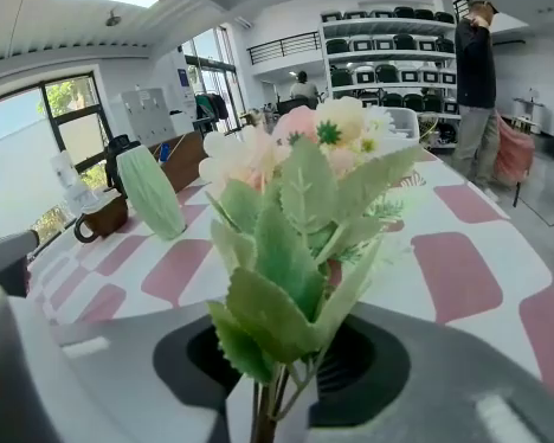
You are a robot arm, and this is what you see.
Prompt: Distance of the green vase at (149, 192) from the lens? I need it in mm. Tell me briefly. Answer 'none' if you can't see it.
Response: Approximately 185 mm.

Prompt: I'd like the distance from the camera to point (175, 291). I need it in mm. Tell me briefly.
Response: That's 153 mm.

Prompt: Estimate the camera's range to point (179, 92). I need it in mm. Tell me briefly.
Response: That's 3049 mm.

